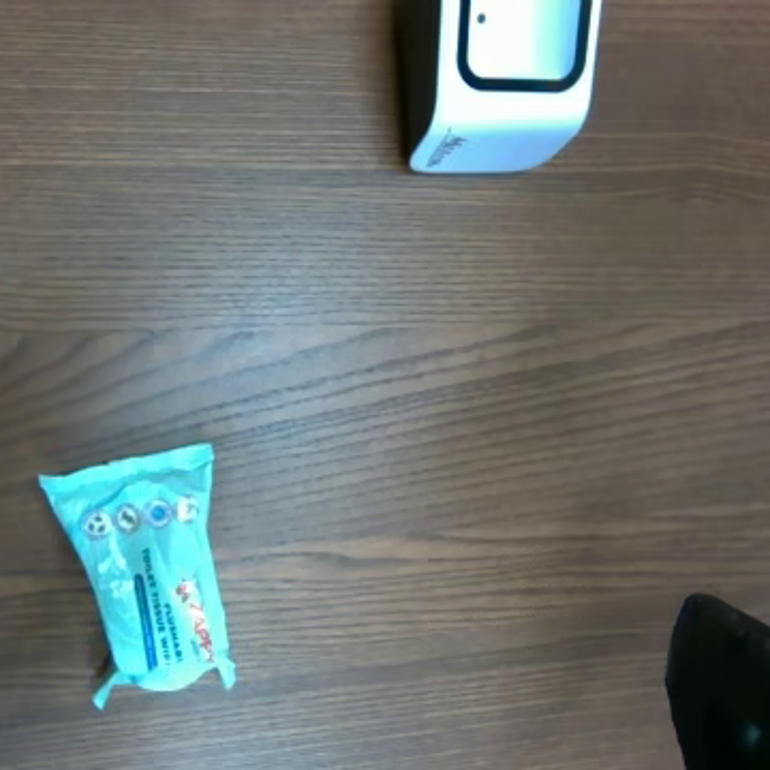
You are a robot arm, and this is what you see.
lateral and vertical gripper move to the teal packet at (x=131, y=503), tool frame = 8.2 centimeters to the left; 13.4 centimeters down
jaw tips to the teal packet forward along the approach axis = 21.7 centimeters
